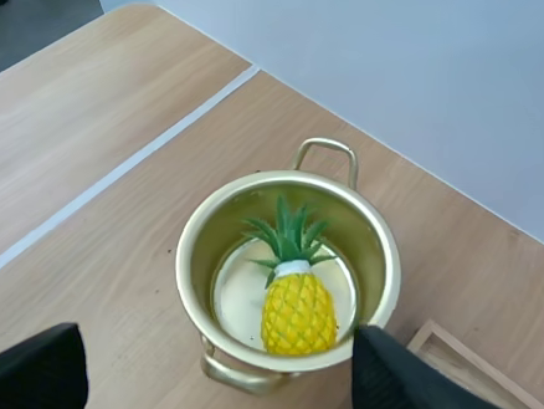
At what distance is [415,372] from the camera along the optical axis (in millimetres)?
87

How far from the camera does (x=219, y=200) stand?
1.262 ft

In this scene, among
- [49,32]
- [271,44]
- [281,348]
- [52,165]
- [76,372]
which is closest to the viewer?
[76,372]

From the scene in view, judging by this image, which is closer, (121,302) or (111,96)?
(121,302)

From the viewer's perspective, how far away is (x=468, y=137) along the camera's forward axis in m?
0.431

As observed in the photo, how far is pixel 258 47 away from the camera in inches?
21.97

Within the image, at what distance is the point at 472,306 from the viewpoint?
412mm

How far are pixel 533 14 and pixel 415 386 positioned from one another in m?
0.330

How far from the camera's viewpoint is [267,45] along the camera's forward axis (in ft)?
1.785

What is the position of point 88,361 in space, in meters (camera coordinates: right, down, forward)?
(-0.146, 0.125, 0.379)

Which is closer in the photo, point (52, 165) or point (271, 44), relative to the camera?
point (52, 165)

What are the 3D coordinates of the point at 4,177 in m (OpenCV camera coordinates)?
(-0.269, -0.027, 0.482)

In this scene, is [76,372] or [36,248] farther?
[36,248]

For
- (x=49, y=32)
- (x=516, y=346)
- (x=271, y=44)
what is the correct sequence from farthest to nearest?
(x=49, y=32)
(x=271, y=44)
(x=516, y=346)

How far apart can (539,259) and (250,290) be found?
0.268 metres

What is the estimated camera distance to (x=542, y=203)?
0.420m

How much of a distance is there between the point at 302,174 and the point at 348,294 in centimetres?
10.5

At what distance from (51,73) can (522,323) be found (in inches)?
22.15

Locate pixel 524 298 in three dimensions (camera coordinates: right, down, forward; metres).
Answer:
(0.221, 0.083, 0.417)

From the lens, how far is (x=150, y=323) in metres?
0.398

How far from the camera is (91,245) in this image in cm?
43.9

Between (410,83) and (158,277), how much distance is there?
28.5 cm

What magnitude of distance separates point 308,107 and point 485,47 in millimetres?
216
